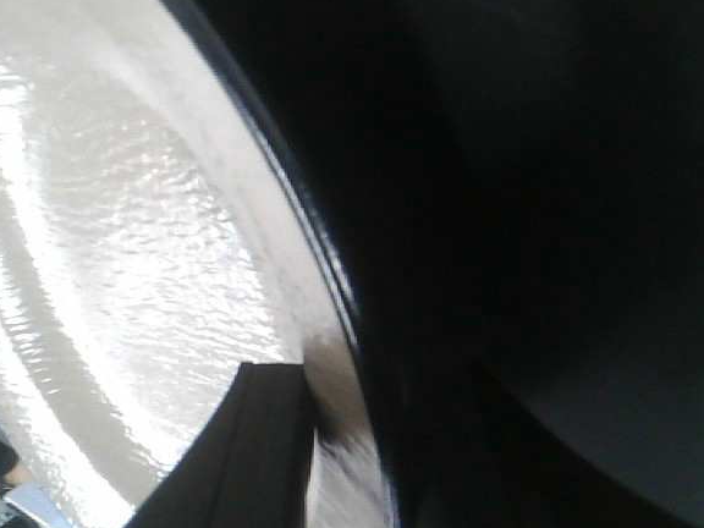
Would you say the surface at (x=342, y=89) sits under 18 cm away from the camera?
yes
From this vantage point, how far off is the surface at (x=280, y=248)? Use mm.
101 mm
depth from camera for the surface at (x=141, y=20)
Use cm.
9.9 cm
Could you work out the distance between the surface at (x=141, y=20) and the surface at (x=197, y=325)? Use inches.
3.0 in
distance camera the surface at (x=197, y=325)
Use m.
0.151 m
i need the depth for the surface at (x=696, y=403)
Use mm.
111 mm
